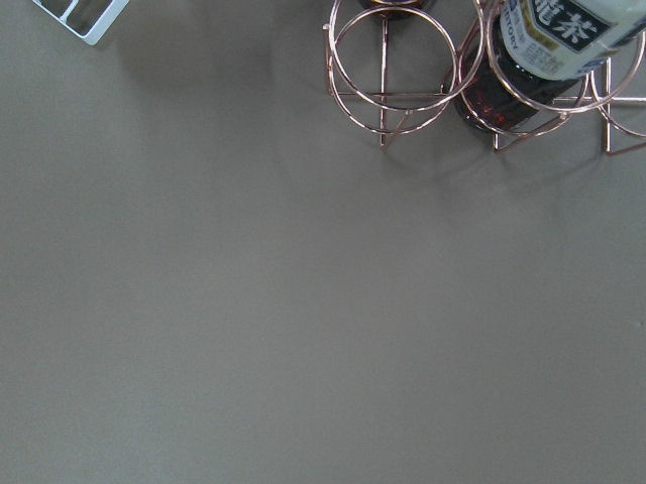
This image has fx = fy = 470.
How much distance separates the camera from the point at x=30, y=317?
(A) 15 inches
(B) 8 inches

(A)

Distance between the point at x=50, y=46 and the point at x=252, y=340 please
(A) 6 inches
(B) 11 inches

(B)

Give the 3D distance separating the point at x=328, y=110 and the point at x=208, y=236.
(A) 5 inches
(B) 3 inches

(A)

